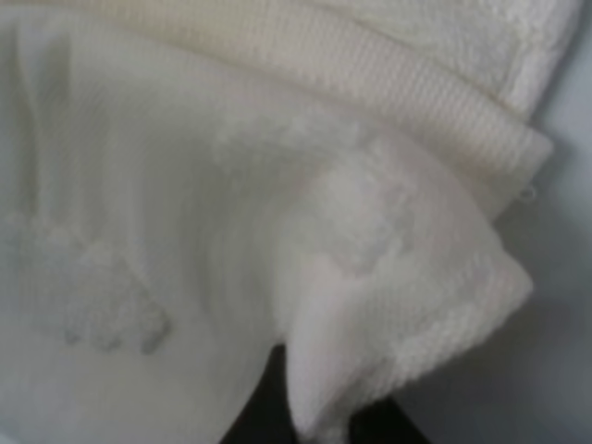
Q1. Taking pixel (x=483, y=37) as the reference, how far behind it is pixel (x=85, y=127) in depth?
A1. Around 2.5 cm deeper.

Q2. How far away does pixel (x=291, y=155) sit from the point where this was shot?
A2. Roughly 10.2 cm from the viewpoint.

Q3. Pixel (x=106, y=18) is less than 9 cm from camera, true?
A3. nope

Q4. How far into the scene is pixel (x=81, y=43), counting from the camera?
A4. Somewhere near 11.8 cm.

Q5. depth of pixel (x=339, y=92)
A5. About 10.5 cm.

